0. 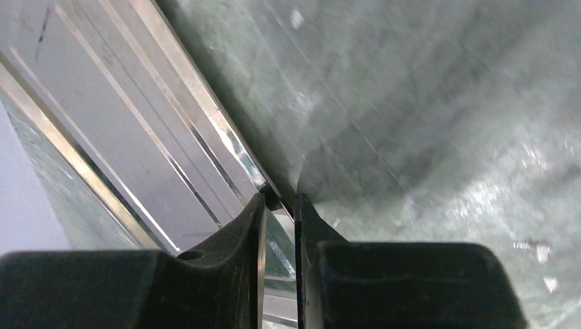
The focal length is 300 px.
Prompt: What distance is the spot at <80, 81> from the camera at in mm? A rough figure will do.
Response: 206 mm

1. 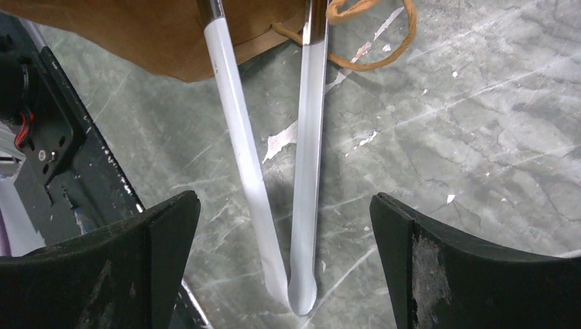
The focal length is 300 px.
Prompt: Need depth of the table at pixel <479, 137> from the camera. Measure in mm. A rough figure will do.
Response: 135 mm

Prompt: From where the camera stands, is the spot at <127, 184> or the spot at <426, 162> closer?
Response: the spot at <426, 162>

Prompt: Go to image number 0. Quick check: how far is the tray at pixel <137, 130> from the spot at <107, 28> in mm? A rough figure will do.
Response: 66 mm

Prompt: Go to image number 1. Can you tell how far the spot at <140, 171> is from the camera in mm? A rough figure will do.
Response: 230 mm

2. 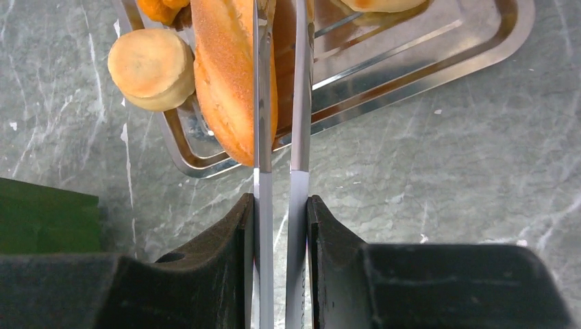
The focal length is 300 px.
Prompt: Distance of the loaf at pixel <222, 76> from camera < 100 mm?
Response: no

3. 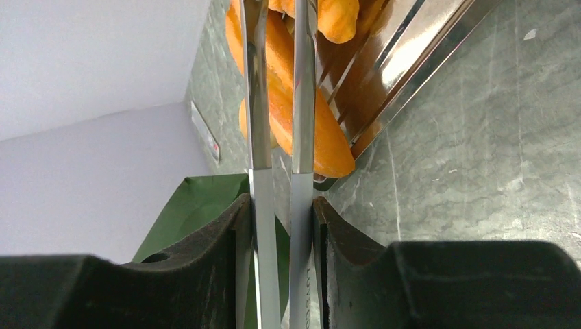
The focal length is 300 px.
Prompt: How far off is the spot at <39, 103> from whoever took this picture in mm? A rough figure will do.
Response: 598 mm

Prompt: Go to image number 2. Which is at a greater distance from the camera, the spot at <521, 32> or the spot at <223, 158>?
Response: the spot at <223, 158>

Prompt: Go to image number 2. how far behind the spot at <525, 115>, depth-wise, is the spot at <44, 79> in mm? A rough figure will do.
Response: 125 mm

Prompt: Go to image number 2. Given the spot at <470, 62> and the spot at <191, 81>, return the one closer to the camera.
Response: the spot at <470, 62>

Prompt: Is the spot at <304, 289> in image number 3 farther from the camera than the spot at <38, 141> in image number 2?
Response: no

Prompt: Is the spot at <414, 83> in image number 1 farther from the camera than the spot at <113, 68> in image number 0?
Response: no

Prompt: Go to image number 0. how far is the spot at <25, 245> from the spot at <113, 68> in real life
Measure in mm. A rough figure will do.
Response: 579 mm

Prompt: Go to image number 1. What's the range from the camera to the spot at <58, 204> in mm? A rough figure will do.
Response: 267 mm

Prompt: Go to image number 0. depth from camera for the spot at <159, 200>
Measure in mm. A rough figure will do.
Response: 244 mm

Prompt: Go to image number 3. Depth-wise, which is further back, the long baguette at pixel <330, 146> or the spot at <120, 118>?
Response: the spot at <120, 118>

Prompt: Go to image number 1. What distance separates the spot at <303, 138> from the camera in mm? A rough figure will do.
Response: 168 mm

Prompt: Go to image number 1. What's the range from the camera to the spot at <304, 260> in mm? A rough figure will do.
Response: 165 mm

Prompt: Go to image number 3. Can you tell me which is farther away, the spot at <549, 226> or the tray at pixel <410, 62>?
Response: the tray at pixel <410, 62>

